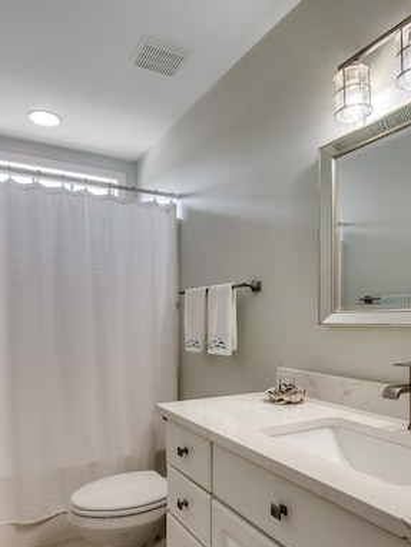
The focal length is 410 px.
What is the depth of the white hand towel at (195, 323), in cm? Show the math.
Edges: (195, 287), (194, 352)
Actual size ≈ 34.7 cm
Apparent size = √((195 − 194)² + (352 − 287)²) = 65 px
Depth = focal length × actual size ÷ apparent size = 410 × 34.7 ÷ 65 = 218.9 cm
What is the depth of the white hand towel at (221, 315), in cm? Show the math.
Edges: (221, 284), (221, 355)
Actual size ≈ 34.0 cm
Apparent size = 355 − 284 = 71 px
Depth = focal length × actual size ÷ apparent size = 410 × 34.0 ÷ 71 = 196.3 cm
